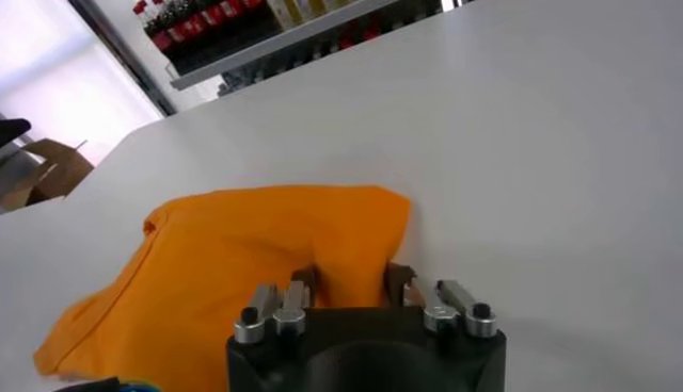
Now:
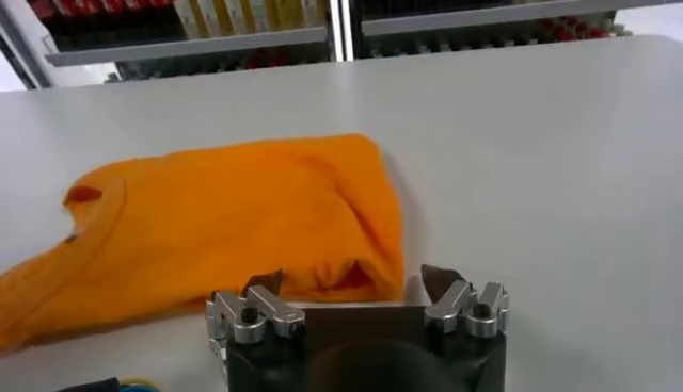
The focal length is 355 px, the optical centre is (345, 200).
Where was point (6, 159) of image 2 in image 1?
[178, 182]
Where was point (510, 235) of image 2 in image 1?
out of view
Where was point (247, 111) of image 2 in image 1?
[386, 85]
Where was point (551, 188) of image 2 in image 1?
out of view
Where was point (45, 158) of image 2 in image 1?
[208, 175]
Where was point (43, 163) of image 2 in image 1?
[208, 180]
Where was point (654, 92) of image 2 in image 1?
out of view
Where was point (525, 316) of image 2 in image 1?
out of view
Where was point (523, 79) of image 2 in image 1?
out of view
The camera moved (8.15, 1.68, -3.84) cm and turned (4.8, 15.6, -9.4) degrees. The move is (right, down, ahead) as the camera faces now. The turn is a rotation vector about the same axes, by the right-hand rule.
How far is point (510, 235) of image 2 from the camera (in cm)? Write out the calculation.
Same point in image 1: out of view, so can't triangulate
Depth by eye ≈ 26.4 cm
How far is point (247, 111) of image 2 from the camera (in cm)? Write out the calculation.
Same point in image 1: (386, 85)
Lens distortion: small
Without the rotation = (386, 85) rotated by (-4.8, -15.6, 9.4) degrees = (305, 117)
Parallax in x = 305 - 247 = 58 px
Pixels from centre = 305 - 345 = -40 px
Depth = (focal length × move right - pixels from centre × move ahead) / parallax = (355 × 8.15 - (-40) × (-3.84)) / 58 = (2893.25 - 153.6) / 58 = 2739.65 / 58 = 47.2 cm
